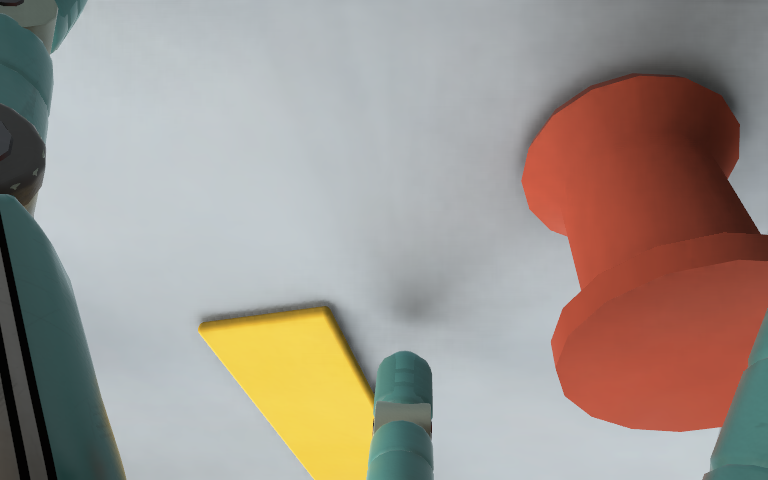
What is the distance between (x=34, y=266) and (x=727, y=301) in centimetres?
9.8

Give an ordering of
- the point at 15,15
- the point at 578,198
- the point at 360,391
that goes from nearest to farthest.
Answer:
the point at 15,15
the point at 578,198
the point at 360,391

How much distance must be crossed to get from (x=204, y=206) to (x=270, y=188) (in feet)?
0.072

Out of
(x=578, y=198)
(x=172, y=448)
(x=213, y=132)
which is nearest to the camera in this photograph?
(x=578, y=198)

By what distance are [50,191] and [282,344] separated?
0.088 m

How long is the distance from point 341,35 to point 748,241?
9.1cm

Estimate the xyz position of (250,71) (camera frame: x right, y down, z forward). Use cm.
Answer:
(-3.2, -4.0, 13.7)

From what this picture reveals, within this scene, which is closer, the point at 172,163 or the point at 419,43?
the point at 419,43

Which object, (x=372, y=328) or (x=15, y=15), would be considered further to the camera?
(x=372, y=328)

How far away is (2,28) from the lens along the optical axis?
0.082 m

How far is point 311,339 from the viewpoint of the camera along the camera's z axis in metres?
0.202

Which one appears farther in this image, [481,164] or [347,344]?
[347,344]

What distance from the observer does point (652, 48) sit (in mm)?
128

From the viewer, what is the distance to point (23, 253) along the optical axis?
2.46 inches

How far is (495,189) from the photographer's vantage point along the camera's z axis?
157 millimetres

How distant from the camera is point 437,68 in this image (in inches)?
5.27

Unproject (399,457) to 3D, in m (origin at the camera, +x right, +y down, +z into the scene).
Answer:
(0.004, 0.056, 0.147)

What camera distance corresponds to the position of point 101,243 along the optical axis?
18.2 cm

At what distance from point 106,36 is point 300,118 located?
48 mm

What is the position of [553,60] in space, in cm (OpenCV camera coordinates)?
(3.9, -4.1, 13.1)

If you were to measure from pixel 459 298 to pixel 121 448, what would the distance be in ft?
0.649

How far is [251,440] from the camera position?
0.878 ft

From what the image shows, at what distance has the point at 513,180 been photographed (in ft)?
0.508
